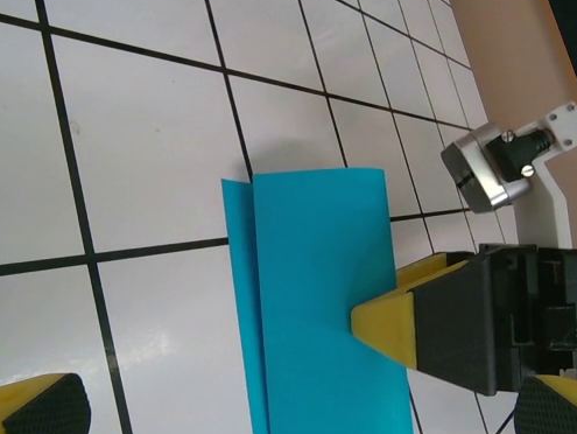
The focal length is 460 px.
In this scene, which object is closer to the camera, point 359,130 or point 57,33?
point 57,33

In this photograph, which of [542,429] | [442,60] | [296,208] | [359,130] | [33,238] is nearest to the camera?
[542,429]

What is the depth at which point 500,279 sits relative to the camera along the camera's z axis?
19.5 centimetres

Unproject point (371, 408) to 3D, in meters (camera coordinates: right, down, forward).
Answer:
(0.040, 0.093, 0.220)

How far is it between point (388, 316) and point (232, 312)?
0.075 meters

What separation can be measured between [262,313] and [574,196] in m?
0.583

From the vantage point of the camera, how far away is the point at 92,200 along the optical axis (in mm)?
189

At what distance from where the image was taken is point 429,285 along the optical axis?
19.9 centimetres

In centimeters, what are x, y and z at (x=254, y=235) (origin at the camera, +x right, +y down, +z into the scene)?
(-1.8, 1.0, 25.0)

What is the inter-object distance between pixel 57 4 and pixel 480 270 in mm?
215

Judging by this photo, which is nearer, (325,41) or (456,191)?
(325,41)

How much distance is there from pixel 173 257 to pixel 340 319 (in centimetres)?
8.7

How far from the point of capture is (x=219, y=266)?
22.7 cm

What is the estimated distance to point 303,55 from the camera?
0.339 m

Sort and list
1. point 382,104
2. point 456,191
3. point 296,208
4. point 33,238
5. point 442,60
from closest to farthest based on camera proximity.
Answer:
point 33,238, point 296,208, point 382,104, point 456,191, point 442,60

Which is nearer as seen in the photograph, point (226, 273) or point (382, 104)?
point (226, 273)

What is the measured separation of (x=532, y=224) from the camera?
0.224 m

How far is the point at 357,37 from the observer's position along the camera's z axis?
0.413m

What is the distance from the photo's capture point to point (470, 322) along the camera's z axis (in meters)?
0.191

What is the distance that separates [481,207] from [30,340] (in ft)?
0.690

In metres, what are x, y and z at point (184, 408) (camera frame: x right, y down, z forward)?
(-0.043, 0.081, 0.192)

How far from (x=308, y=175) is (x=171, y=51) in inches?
3.82

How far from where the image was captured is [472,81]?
644 mm
